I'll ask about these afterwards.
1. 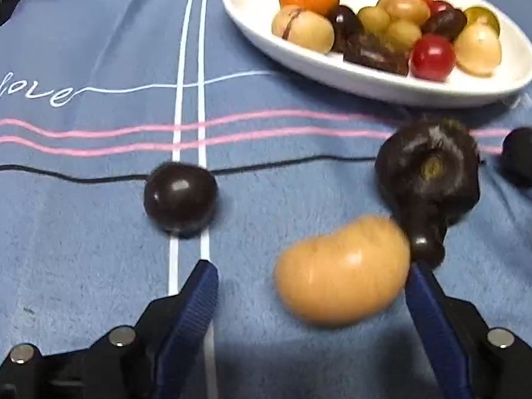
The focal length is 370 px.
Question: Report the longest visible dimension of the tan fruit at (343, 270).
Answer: roughly 47 mm

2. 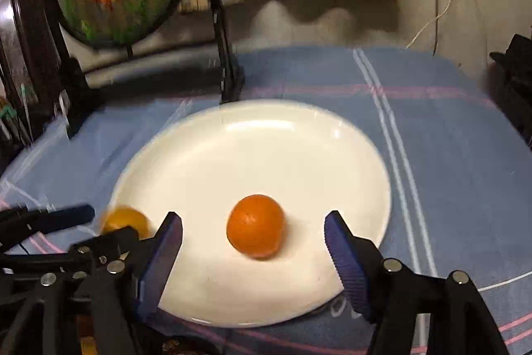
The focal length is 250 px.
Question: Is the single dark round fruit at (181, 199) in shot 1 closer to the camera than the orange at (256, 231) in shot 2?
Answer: yes

